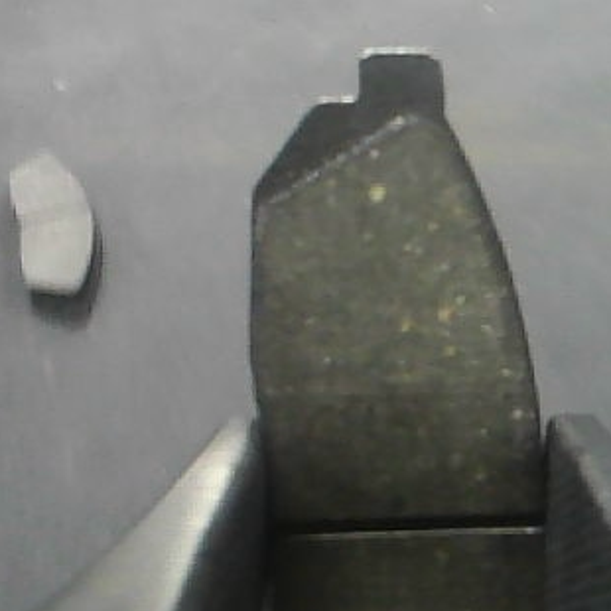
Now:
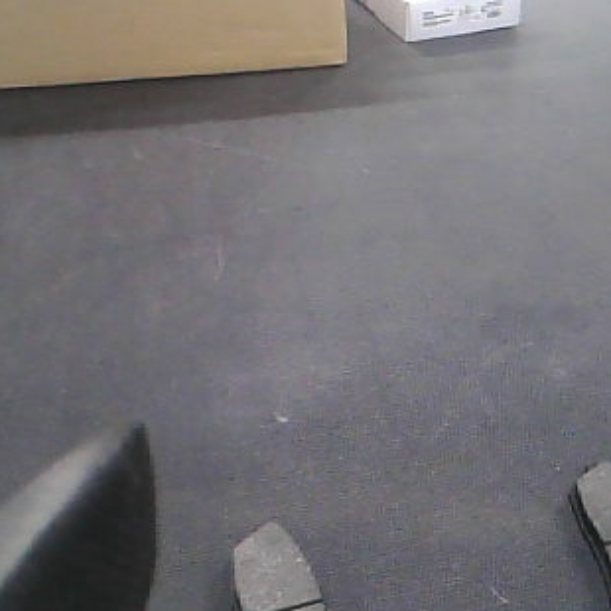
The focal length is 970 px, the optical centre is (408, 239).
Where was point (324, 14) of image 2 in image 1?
out of view
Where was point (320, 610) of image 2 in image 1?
[86, 214]
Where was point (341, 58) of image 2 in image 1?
out of view
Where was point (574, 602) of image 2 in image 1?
hidden
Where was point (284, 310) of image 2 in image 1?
[67, 2]
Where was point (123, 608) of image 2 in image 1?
on the gripper
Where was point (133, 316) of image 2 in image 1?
out of view
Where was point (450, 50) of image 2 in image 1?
out of view
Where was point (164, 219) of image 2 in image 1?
out of view
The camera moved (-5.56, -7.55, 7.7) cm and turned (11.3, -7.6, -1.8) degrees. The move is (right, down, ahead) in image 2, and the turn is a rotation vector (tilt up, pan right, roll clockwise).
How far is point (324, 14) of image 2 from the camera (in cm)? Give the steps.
Match in image 1: out of view, so can't triangulate
Depth by eye ≈ 97.6 cm
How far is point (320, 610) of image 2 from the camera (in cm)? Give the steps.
Match in image 1: (86, 214)
Lens distortion: small
Without the rotation = (86, 214) rotated by (-11.3, 7.6, 1.8) degrees = (219, 397)
Shift in y = 397 − 610 = -213 px
Pixels from centre = 397 − 239 = 158 px
Depth = (focal length × move down − pixels from centre × move ahead) / shift = (970 × (-7.55) − 158 × 7.7) / (-213) = (-7323.5 − 1216.6) / (-213) = -8540.1 / (-213) = 40.1 cm
